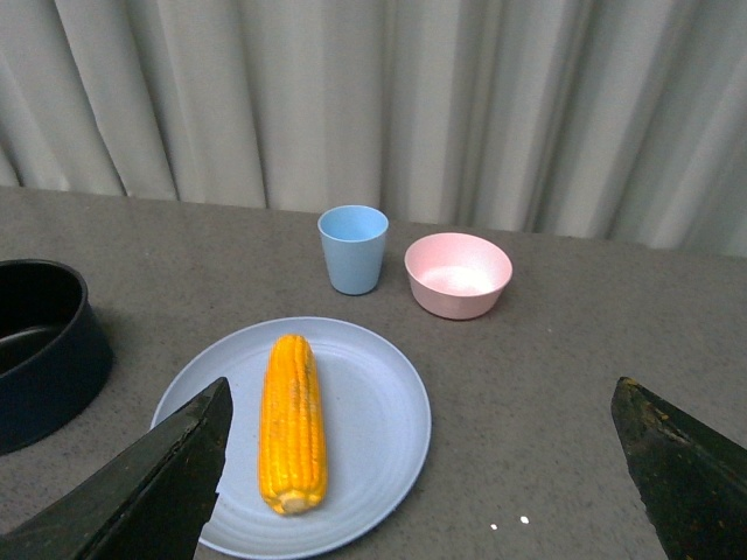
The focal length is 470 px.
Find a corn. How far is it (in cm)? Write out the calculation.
Location: (292, 463)
Endpoints: (260, 424), (322, 424)
Apparent size = 322 - 260 = 62 px
True size ≈ 4.6 cm
Depth = focal length × true size / apparent size = 470 × 4.6 / 62 = 34.9 cm
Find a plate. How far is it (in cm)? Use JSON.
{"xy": [375, 397], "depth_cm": 41.9}
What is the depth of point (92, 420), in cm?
40.5
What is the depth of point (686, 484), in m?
0.078
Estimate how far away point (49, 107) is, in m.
0.635
